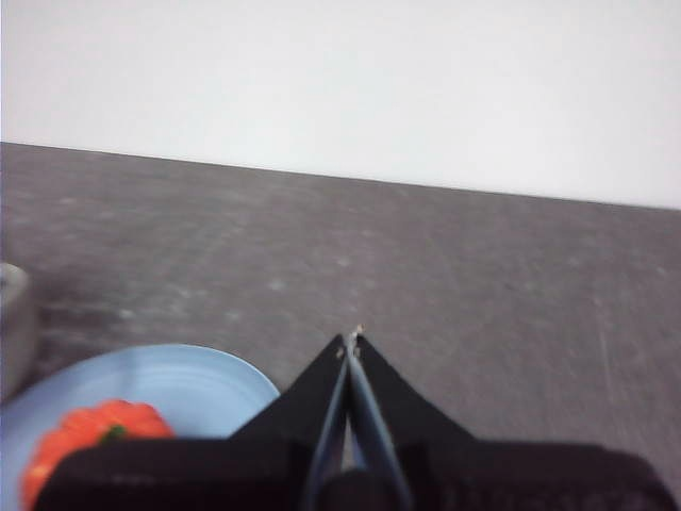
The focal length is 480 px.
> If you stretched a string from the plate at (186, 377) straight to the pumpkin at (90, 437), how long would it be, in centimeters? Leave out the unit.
10.8
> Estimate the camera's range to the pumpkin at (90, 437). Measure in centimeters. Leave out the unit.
26.6
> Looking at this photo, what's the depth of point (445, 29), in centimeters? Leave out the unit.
65.5
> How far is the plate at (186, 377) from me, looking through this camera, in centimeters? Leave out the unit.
37.2
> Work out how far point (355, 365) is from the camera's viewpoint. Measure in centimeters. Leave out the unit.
10.8
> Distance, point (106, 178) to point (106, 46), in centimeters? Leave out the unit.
20.6
